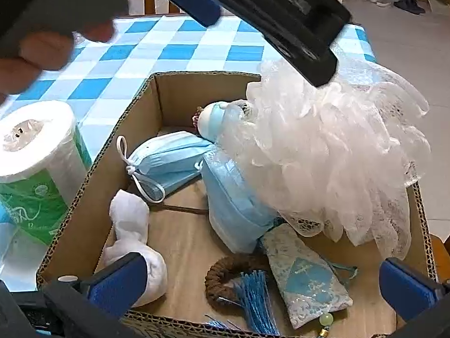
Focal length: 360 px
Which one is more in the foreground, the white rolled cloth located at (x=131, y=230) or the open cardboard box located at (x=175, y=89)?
The white rolled cloth.

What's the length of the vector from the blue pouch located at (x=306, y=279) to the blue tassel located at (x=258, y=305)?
0.038 m.

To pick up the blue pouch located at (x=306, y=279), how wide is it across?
0.039 m.

